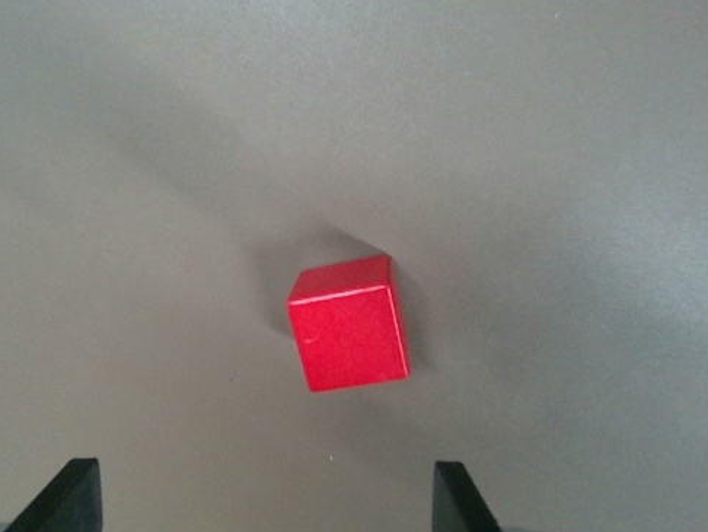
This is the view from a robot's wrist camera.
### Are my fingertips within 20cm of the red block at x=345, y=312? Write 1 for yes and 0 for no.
1

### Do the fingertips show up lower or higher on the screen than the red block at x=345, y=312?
lower

